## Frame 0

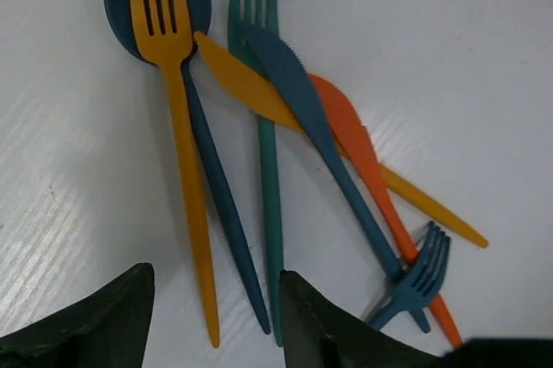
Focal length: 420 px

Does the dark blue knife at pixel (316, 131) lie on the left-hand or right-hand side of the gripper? right
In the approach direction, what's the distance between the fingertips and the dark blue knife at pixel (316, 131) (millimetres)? 67
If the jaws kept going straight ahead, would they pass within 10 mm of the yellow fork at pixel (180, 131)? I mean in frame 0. no
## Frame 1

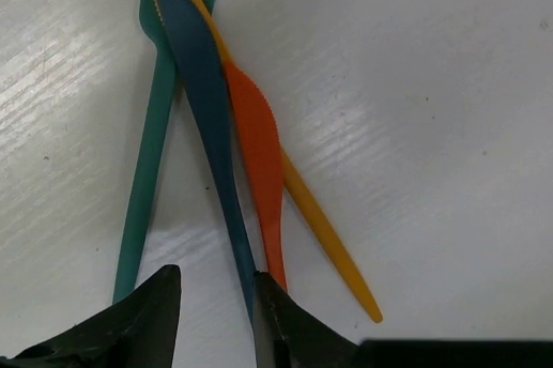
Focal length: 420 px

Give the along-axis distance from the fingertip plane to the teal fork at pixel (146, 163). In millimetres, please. 32
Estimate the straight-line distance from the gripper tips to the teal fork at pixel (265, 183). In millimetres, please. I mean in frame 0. 60
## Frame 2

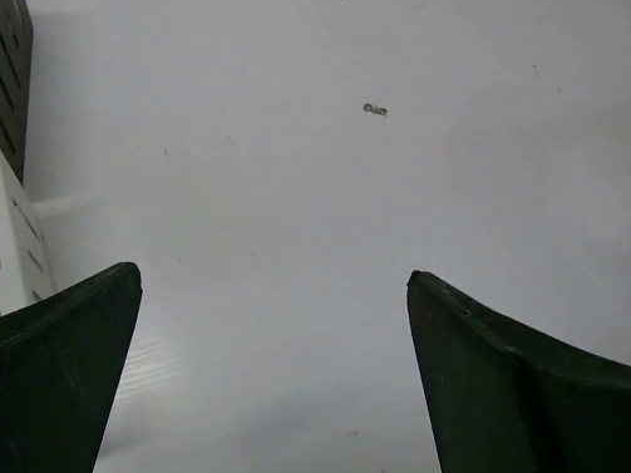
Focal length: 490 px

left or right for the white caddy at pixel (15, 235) left
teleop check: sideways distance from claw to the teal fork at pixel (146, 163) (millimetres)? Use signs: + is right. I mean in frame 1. -25
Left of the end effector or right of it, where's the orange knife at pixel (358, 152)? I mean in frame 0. right
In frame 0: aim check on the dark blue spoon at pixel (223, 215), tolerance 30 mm yes
